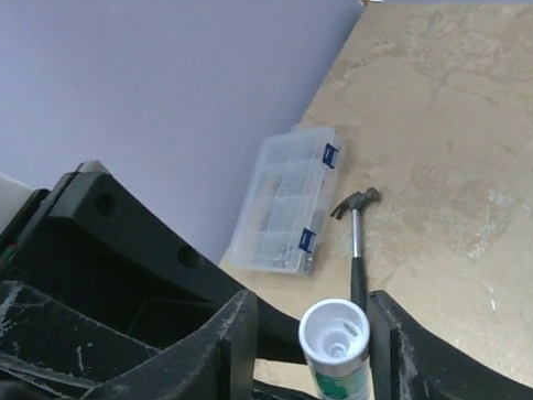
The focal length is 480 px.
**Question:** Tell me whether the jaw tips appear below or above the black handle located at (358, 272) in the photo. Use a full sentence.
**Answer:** The jaw tips appear below the black handle located at (358, 272) in the photo.

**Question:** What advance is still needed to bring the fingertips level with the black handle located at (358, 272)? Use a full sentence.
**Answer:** Moving straight along its axis, the tool tip reaches the level of the black handle located at (358, 272) after 279 mm.

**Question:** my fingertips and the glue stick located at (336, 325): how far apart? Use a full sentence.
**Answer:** Measured at the fingertips, my distance to the glue stick located at (336, 325) is 16 mm.

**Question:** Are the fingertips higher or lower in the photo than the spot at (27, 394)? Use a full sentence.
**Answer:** In the photo, the fingertips appear higher than the spot at (27, 394).

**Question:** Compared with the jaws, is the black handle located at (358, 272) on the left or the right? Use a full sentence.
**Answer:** To bring the tool in line with the black handle located at (358, 272), nudge it right.

